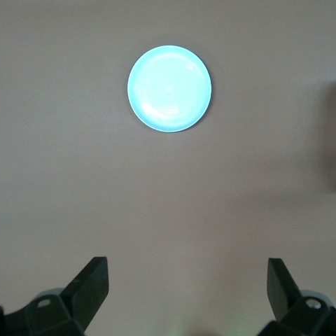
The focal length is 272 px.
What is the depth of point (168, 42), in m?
0.599
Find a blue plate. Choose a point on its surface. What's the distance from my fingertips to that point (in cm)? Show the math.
Where the fingertips would meet: pixel (187, 273), depth ≈ 16.4 cm
Blue plate: pixel (169, 89), depth ≈ 60.8 cm
Ahead = object depth - fingertip depth = 60.8 - 16.4 = 44.4 cm
Right of the fingertips ≈ -6.9 cm
Down from the fingertips ≈ -24.6 cm
Total distance = √(ahead² + right² + down²) = √(44.4² + (-6.9)² + (-24.6)²) = 51.2 cm
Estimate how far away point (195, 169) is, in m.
0.638
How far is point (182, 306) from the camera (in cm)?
69.0
